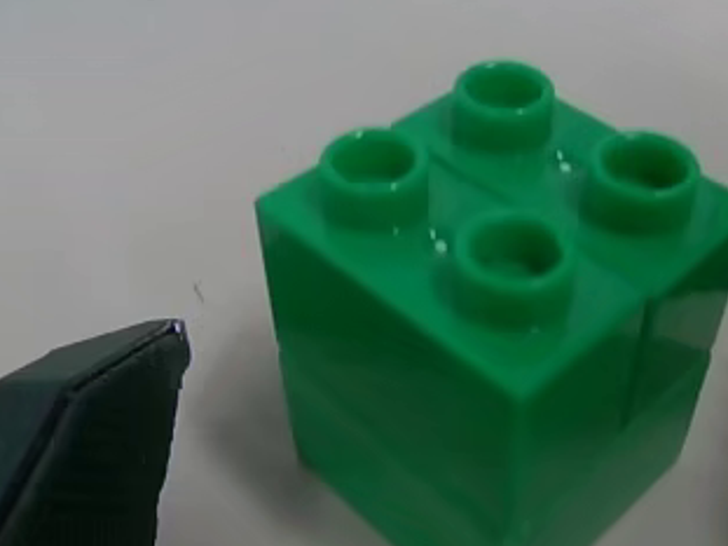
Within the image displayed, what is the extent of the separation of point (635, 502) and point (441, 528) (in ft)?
0.082

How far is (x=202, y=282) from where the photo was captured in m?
0.119

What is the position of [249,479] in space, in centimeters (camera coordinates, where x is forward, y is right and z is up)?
(9.7, -1.2, -2.2)

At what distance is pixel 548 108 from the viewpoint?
80 millimetres

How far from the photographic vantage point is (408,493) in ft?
0.261

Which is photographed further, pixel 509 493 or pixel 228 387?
pixel 228 387

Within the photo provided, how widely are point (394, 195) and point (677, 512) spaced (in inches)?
1.81

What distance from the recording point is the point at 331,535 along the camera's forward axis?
0.092 metres

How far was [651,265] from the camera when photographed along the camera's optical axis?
7.0cm

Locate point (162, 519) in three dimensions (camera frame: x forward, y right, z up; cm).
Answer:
(9.4, -2.0, -2.5)

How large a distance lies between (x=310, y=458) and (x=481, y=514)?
0.028m

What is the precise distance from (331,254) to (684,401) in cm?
3.7

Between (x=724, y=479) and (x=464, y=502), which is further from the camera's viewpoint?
(x=724, y=479)

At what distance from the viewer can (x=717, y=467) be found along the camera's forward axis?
9.4 cm

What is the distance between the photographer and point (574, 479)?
0.074 meters

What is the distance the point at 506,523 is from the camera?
0.229ft

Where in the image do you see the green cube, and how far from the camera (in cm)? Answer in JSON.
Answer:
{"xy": [499, 343], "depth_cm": 6.4}
